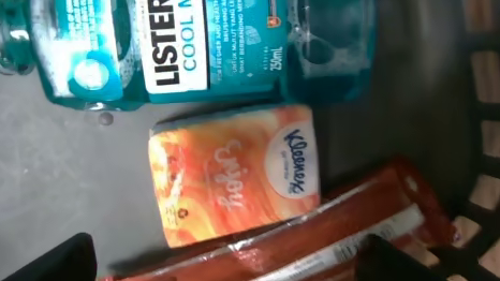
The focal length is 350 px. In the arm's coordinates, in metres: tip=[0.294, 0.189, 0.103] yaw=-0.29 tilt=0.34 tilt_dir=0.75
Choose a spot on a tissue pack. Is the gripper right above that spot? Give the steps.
Tissue pack: pixel (237, 174)
Going straight down, the gripper lands at: (197, 188)
Error right in the picture ≈ 0.017 m
Error up in the picture ≈ 0.005 m
Picture right, in the arm's axes = (cos(yaw), sin(yaw)) = (cos(-0.29), sin(-0.29)) = (0.958, -0.286)
Picture up, in the arm's axes = (-sin(yaw), cos(yaw)) = (0.286, 0.958)
Move = error right × picture right + error up × picture up = 0.017 × (0.958, -0.286) + 0.005 × (0.286, 0.958) = (0.018, 0.000) m
New position = tip + move = (0.294, 0.189) + (0.018, 0.000) = (0.312, 0.189) m
Length of the move = √(0.018² + 0.000²) = 0.018 m
Lined up (within 0.02 m)? 0.018 < 0.02, so yes
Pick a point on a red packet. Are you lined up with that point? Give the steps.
Red packet: pixel (285, 249)
Going straight down, the gripper lands at: (197, 188)
Error right in the picture ≈ 0.041 m
Error up in the picture ≈ -0.032 m
Picture right, in the arm's axes = (cos(yaw), sin(yaw)) = (cos(-0.29), sin(-0.29)) = (0.958, -0.286)
Picture up, in the arm's axes = (-sin(yaw), cos(yaw)) = (0.286, 0.958)
Move = error right × picture right + error up × picture up = 0.041 × (0.958, -0.286) + (-0.032) × (0.286, 0.958) = (0.030, -0.042) m
New position = tip + move = (0.294, 0.189) + (0.030, -0.042) = (0.324, 0.147) m
Length of the move = √(0.030² + (-0.042)²) = 0.052 m
Lined up (within 0.02 m)? 0.052 ≥ 0.02, so no
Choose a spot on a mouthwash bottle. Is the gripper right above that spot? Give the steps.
Mouthwash bottle: pixel (199, 17)
Going straight down, the gripper lands at: (197, 188)
Error right in the picture ≈ -0.001 m
Error up in the picture ≈ 0.069 m
Picture right, in the arm's axes = (cos(yaw), sin(yaw)) = (cos(-0.29), sin(-0.29)) = (0.958, -0.286)
Picture up, in the arm's axes = (-sin(yaw), cos(yaw)) = (0.286, 0.958)
Move = error right × picture right + error up × picture up = -0.001 × (0.958, -0.286) + 0.069 × (0.286, 0.958) = (0.019, 0.066) m
New position = tip + move = (0.294, 0.189) + (0.019, 0.066) = (0.313, 0.255) m
Length of the move = √(0.019² + 0.066²) = 0.069 m
Lined up (within 0.02 m)? 0.069 ≥ 0.02, so no
